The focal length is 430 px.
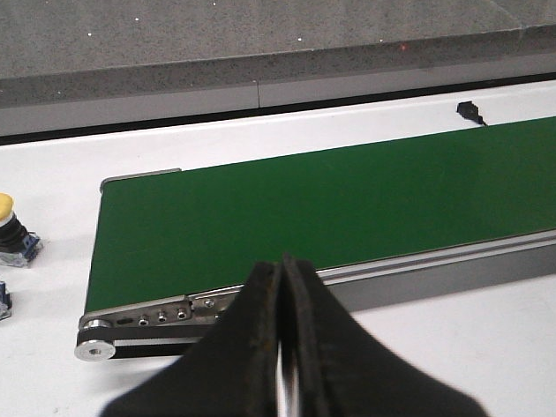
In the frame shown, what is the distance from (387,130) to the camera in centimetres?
59.1

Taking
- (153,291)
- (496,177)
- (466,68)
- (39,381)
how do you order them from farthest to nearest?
1. (466,68)
2. (496,177)
3. (39,381)
4. (153,291)

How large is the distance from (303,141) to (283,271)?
0.477m

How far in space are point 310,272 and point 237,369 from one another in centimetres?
4.4

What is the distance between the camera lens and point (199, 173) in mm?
439

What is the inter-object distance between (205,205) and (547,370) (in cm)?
32.0

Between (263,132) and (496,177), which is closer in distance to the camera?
(496,177)

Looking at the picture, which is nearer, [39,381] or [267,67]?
[39,381]

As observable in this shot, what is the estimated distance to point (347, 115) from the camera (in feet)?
2.038

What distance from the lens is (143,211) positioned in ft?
1.325

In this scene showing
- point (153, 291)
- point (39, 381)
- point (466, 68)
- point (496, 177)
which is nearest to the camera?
point (153, 291)

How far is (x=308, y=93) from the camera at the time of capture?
62.5 cm

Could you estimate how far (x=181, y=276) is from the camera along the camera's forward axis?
351 millimetres

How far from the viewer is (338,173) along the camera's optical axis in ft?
1.423

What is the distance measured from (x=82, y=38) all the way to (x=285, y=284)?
618 mm

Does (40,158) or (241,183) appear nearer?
(241,183)

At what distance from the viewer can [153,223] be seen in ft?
1.287

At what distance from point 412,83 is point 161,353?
1.695ft

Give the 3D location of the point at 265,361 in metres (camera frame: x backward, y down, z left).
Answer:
(-0.072, 0.025, 0.002)

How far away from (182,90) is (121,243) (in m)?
0.281

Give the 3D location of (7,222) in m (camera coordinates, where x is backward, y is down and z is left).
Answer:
(-0.411, 0.013, 0.254)

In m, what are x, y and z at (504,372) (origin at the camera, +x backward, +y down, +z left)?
(-0.359, 0.132, -0.183)

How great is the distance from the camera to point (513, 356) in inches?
14.47
